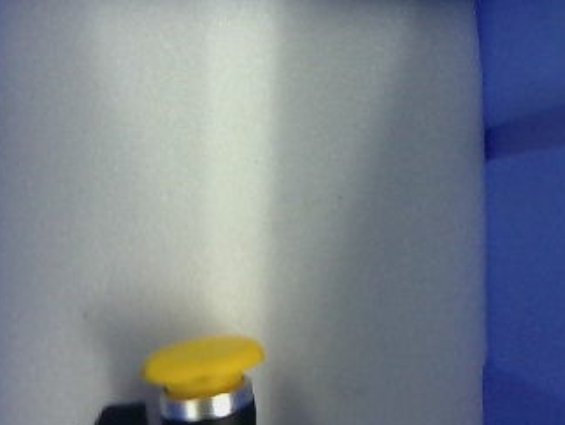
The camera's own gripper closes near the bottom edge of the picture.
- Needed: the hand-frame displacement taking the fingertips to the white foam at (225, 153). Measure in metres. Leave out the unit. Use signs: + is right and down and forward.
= -0.050, -0.034, +0.132
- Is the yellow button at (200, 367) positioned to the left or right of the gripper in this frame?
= left
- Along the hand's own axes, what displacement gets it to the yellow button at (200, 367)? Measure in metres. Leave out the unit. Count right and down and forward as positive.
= -0.052, +0.025, +0.086
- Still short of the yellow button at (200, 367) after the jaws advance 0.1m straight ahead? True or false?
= False.
